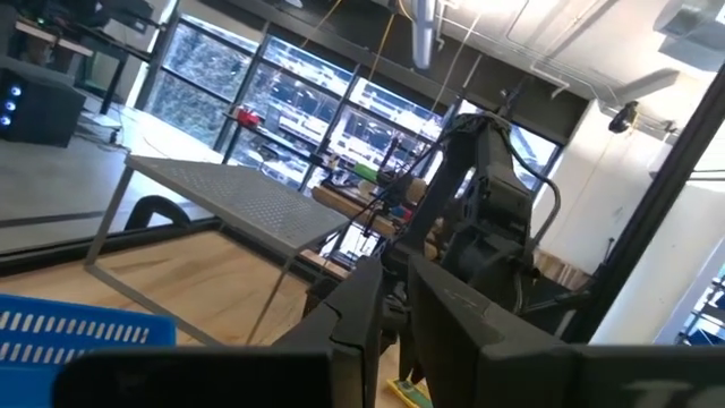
- To get my fingers lined up with the blue basket at (51,330), which way and how far do I move sideways? (in mm) No need to be exact. Say it as you would aloud.
- left by two hundred sixty-six millimetres
- fingertips to the blue basket at (51,330), forward component along the gripper's axis only? (in mm) No need to be exact. Say it as you would aloud.
- one hundred forty-six millimetres
- For the gripper to line up with the blue basket at (51,330), what vertical move in the gripper's own frame is needed? (in mm) No need to be exact. Say it as you would aloud.
- down by one hundred forty millimetres
